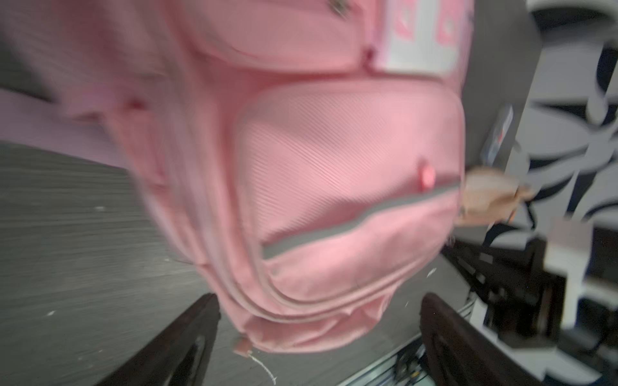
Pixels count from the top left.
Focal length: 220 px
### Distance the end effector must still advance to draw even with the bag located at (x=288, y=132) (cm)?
The bag located at (x=288, y=132): 6.7 cm.

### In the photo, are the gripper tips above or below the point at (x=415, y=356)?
The gripper tips appear above the point at (x=415, y=356) in the photo.

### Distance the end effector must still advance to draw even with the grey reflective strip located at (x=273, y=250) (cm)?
The grey reflective strip located at (x=273, y=250): 4.5 cm.

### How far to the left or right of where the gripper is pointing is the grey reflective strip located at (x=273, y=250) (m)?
0.026 m left to line up with the grey reflective strip located at (x=273, y=250).

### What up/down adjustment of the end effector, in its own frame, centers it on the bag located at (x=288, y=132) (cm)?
The TCP, moving up or down in the gripper frame to center on the bag located at (x=288, y=132), needs to go 5.6 cm up.

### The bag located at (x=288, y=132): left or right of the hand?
Left, no doubt.

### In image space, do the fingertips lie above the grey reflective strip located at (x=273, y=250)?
No.

